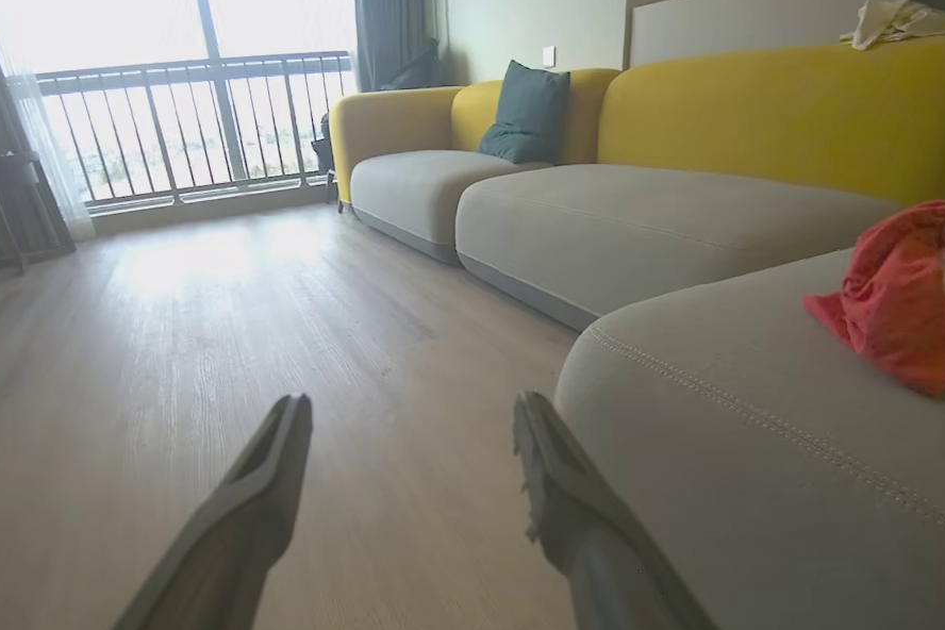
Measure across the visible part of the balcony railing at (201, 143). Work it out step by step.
Real size ≈ 79.6 cm
Endpoints: (194, 61), (206, 196)
Size in pixels = sqrt((206 - 194)^2 + (196 - 61)^2) = 136 px
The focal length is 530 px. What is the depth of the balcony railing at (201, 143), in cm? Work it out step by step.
Distance = focal length * real size / size in pixels = 530 * 79.6 / 136 = 310.2 cm
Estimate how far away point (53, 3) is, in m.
2.738
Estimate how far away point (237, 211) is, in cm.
323.5
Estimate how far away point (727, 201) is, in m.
1.068
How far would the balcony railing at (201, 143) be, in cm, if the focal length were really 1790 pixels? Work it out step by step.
Distance = focal length * real size / size in pixels = 1790 * 79.6 / 136 = 1047.7 cm
